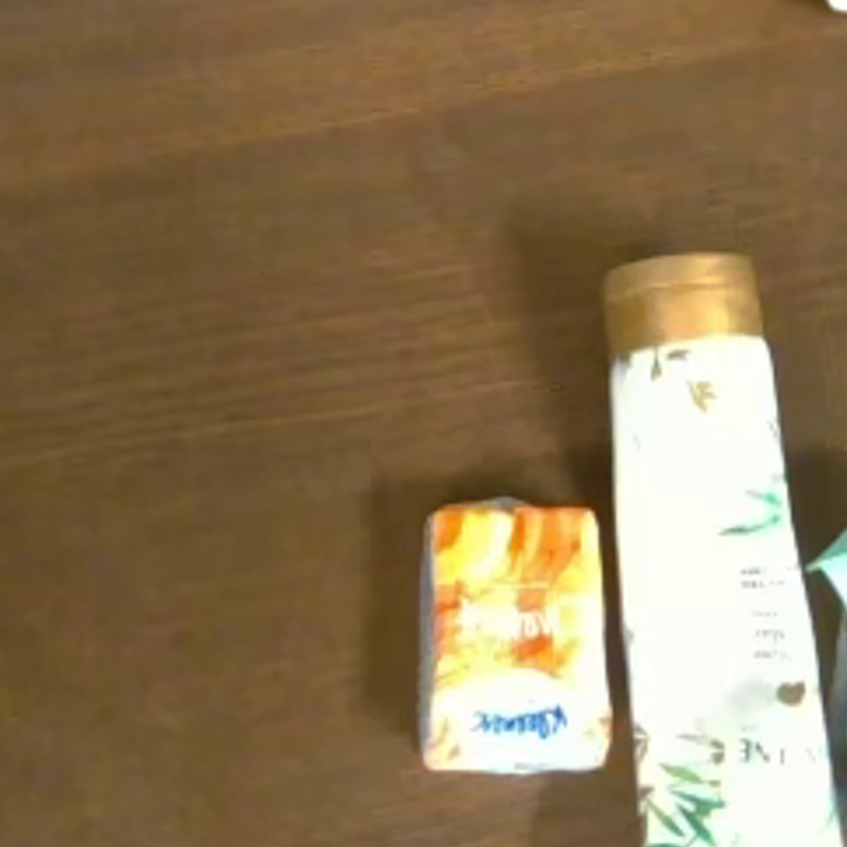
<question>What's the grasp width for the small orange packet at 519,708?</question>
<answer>0.054 metres.</answer>
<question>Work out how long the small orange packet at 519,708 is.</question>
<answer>0.079 metres.</answer>
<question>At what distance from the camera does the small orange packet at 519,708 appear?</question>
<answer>0.334 metres.</answer>
